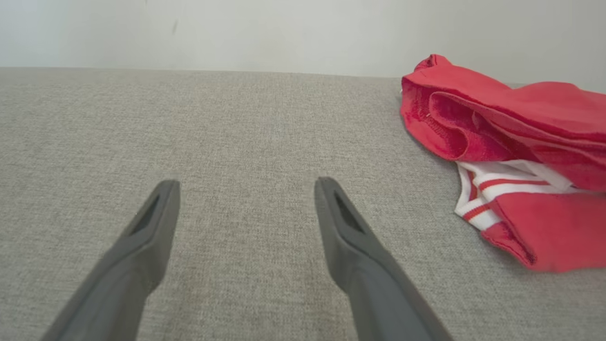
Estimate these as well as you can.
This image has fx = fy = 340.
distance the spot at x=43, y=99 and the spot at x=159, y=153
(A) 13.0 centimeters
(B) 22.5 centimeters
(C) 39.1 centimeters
A
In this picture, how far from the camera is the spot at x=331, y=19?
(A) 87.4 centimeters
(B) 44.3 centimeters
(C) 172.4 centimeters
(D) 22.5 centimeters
B
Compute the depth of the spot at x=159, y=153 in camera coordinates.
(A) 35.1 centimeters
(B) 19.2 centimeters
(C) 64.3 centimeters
B
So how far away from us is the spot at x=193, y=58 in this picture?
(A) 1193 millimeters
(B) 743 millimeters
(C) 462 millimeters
C
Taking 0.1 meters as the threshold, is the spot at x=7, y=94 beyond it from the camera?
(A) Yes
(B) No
A
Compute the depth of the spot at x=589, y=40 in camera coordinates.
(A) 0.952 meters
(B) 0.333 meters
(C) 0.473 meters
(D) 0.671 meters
C
